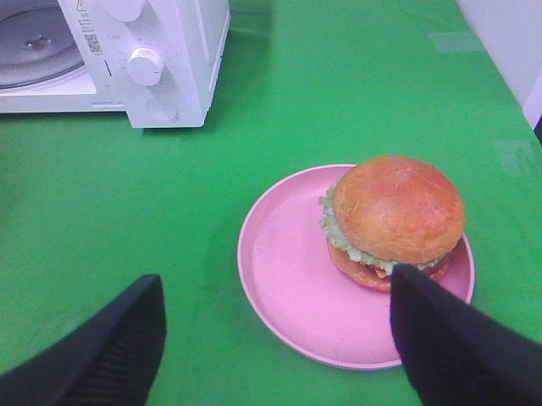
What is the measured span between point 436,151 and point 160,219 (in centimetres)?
32.9

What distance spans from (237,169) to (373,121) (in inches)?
7.44

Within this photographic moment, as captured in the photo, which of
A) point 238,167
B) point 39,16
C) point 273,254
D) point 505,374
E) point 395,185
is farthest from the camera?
point 39,16

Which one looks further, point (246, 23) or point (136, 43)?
point (246, 23)

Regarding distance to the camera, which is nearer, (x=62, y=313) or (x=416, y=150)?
(x=62, y=313)

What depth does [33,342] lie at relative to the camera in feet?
0.234

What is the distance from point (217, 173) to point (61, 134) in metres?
0.225

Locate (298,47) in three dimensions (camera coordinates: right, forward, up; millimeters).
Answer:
(43, 671, 221)

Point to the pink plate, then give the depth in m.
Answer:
[288,279], 0.399 m

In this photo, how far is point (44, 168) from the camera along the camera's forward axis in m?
0.518

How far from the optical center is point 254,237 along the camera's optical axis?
424 millimetres

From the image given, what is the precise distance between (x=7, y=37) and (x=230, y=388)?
593 mm

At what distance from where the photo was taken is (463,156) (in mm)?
498

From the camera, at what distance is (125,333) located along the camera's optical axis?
0.305ft

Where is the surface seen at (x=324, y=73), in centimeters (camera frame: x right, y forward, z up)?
(7.9, 62.3, 16.8)

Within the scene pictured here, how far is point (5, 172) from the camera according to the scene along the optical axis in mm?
517

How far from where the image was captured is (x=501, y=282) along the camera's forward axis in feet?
1.283

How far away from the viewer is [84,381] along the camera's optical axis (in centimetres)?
6.9
